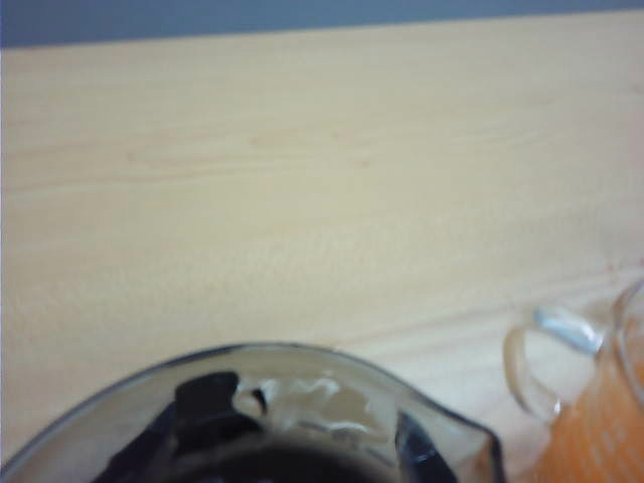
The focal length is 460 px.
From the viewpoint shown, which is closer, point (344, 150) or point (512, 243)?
point (512, 243)

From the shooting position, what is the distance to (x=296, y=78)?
0.339 m

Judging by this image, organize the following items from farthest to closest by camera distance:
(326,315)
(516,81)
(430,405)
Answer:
1. (516,81)
2. (326,315)
3. (430,405)

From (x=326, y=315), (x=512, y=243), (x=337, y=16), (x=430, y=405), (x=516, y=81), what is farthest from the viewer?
(x=337, y=16)

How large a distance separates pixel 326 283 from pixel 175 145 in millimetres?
133

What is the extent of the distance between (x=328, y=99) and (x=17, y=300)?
0.221 metres

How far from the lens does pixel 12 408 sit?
5.33 inches

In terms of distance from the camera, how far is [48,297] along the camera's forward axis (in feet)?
0.551

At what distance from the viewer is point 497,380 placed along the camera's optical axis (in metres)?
0.152

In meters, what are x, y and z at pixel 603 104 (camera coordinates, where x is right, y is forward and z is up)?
(0.197, 0.332, 0.100)

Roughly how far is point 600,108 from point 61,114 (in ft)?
1.173

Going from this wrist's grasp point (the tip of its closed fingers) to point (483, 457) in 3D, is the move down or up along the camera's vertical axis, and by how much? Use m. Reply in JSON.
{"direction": "down", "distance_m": 0.022}

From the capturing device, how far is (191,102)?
0.980ft

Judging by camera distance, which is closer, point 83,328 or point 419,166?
point 83,328

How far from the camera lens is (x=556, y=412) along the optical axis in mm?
145

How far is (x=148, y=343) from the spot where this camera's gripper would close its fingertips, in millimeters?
80

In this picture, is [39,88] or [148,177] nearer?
[148,177]

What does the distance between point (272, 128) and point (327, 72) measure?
0.331ft

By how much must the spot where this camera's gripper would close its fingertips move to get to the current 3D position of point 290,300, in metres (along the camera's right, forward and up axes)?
(-0.006, 0.078, 0.016)

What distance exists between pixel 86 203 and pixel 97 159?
39 millimetres

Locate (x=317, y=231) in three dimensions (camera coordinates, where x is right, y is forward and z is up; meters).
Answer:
(-0.006, 0.205, 0.005)

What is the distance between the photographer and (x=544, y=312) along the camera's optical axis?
175 millimetres

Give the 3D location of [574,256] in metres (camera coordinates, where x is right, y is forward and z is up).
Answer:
(0.107, 0.202, -0.006)

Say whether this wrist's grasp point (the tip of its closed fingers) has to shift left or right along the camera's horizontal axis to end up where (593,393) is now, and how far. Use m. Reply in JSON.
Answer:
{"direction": "right", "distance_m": 0.069}

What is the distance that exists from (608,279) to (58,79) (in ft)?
1.146

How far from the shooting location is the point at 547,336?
16.7 cm

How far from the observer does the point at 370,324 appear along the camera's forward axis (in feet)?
0.546
